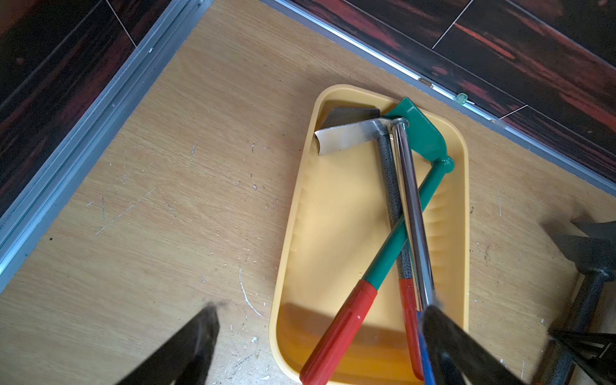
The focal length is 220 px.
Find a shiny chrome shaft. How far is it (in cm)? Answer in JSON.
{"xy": [413, 214], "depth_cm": 27.1}
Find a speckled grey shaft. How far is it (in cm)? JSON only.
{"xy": [389, 174], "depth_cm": 32.2}
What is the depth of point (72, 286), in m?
0.257
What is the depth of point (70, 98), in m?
0.315
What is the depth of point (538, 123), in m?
0.454
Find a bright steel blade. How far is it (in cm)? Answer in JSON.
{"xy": [347, 137], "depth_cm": 32.5}
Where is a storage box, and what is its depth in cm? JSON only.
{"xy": [332, 217], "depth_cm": 33.6}
